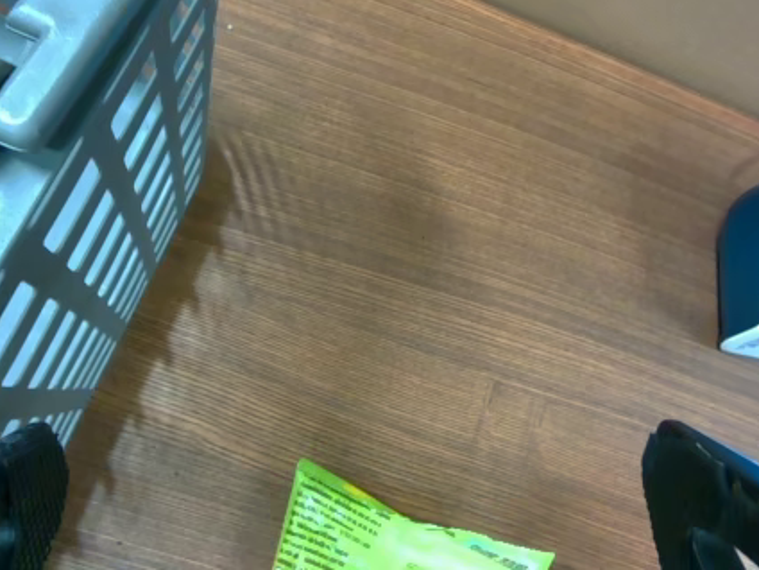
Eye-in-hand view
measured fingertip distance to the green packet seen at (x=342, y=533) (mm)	246
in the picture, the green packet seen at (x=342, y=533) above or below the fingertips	below
